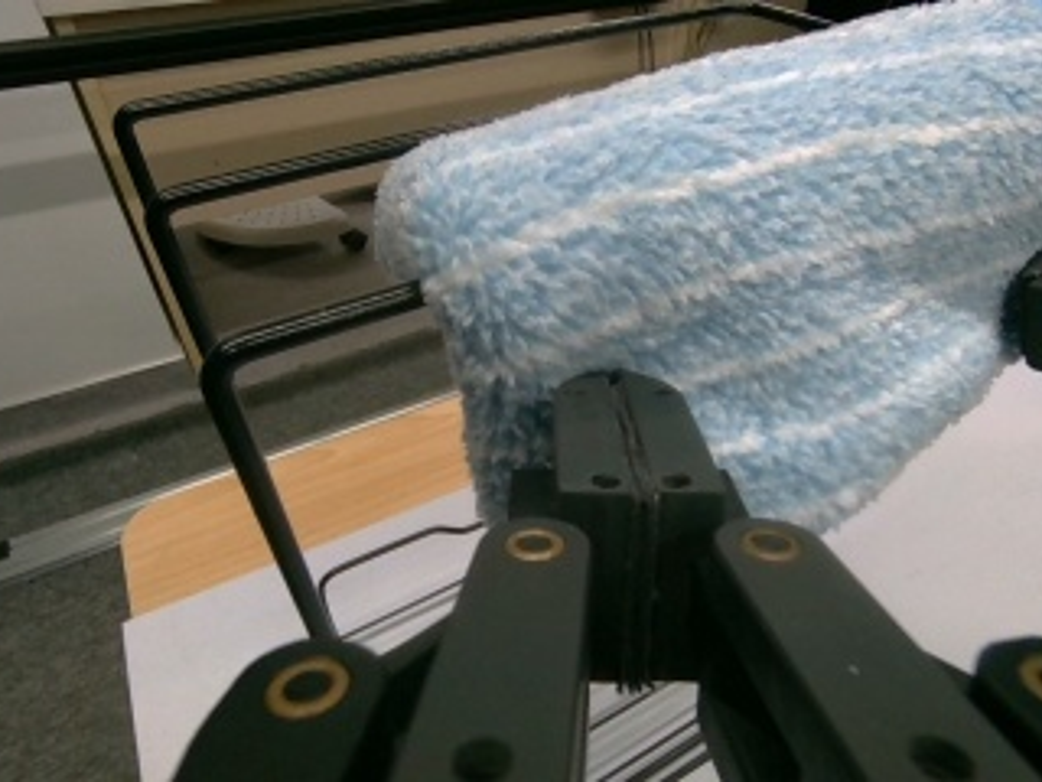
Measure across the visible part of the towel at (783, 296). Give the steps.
Physical span ≈ 8.9 cm
Edge pixels: (716, 57), (846, 515)
Span in pixels = √((846 − 716)² + (515 − 57)²) = 476 px
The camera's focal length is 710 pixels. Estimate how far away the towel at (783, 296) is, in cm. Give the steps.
Distance = focal length × physical span ÷ span in pixels = 710 × 8.9 ÷ 476 = 13.3 cm
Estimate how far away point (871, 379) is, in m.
0.135
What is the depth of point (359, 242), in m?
1.758
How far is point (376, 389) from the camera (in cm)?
138.5
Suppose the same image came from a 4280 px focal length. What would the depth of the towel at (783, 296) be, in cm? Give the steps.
Distance = focal length × physical span ÷ span in pixels = 4280 × 8.9 ÷ 476 = 80.0 cm
